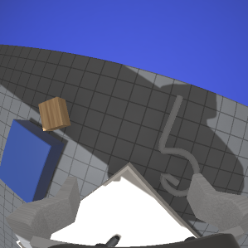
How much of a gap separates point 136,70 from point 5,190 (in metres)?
0.26

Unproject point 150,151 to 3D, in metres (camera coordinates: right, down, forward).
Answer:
(0.028, 0.029, 0.167)

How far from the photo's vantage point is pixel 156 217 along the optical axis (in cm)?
16.1

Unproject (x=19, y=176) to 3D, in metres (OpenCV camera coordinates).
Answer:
(-0.121, 0.063, 0.155)

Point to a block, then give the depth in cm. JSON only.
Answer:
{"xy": [54, 114], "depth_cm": 16.3}

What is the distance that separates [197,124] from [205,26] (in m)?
0.95

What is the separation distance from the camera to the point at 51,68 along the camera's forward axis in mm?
186

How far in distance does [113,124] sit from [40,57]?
0.456 feet

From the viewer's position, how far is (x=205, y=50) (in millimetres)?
778

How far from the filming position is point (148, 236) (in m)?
0.16

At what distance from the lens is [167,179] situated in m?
0.16

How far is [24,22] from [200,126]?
144.1 centimetres

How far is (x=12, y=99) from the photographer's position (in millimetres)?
193

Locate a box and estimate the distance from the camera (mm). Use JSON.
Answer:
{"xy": [29, 160], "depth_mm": 154}

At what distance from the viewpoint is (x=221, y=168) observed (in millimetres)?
156

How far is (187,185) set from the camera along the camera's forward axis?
0.16 metres

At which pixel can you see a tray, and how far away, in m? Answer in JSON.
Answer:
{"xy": [123, 216], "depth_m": 0.166}
